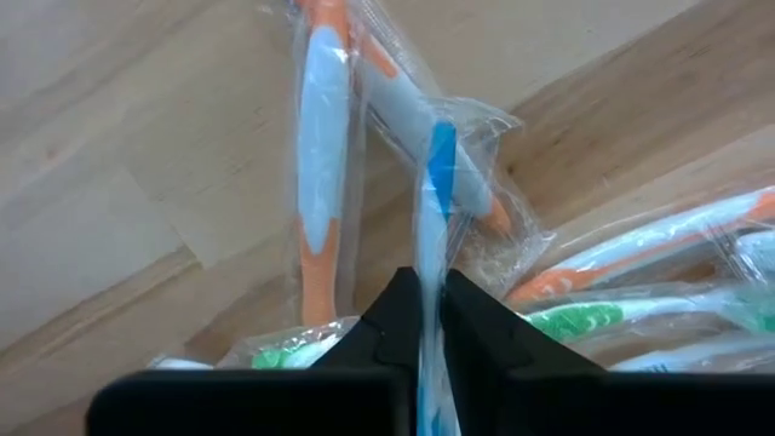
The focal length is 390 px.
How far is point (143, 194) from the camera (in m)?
0.126
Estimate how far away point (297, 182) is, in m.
0.123
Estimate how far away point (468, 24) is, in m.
0.110
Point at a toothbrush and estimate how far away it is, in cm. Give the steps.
Position in the image: (673, 234)
Edge pixels: (635, 228), (648, 264)
Size in the image = √((648 − 635)² + (264 − 228)²) = 38 px
Physical size ≈ 1.3 cm
Distance = focal length × physical size ÷ size in the image = 390 × 1.3 ÷ 38 = 13.3 cm
